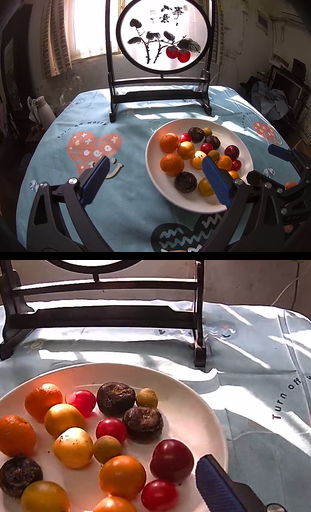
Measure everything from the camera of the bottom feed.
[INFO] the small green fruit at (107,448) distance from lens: 0.217 meters
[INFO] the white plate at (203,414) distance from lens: 0.267 meters
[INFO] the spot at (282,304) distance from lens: 0.915 meters
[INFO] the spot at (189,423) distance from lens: 0.274 meters
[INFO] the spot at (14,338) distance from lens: 0.418 meters
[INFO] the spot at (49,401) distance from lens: 0.256 meters
